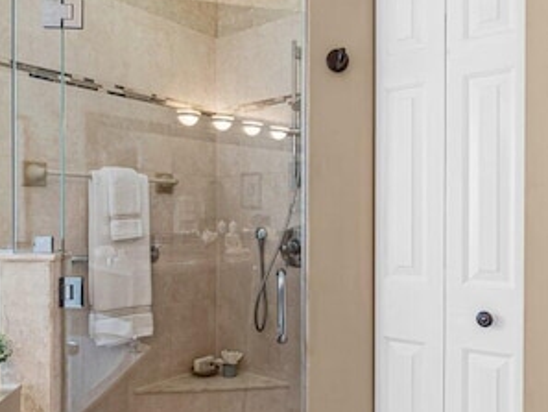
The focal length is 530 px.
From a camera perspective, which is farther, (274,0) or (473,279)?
(274,0)

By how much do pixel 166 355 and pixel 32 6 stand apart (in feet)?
4.82

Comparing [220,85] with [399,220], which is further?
[220,85]

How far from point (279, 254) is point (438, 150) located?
28.3 inches

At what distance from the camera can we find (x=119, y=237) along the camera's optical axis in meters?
2.09

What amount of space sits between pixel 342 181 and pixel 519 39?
702 mm

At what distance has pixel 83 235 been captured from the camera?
2.03 meters

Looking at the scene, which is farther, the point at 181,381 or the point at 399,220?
the point at 181,381

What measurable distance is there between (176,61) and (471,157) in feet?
4.04

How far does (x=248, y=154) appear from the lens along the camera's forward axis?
7.10 feet

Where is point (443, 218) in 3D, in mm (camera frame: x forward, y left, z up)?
(1752, -567, -46)

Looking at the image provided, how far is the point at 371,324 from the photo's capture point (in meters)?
1.88

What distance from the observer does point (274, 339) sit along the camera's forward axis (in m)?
2.09

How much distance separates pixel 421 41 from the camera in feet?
5.97

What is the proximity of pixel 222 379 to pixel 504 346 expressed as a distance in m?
1.14

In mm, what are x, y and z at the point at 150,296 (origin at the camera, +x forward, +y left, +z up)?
(2125, 488, -364)

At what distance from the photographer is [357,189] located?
74.0 inches

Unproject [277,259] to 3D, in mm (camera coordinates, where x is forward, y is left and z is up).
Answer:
(2097, -18, -215)

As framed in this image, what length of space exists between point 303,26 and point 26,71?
116cm

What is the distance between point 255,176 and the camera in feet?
7.05

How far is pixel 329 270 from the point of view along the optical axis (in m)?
1.86
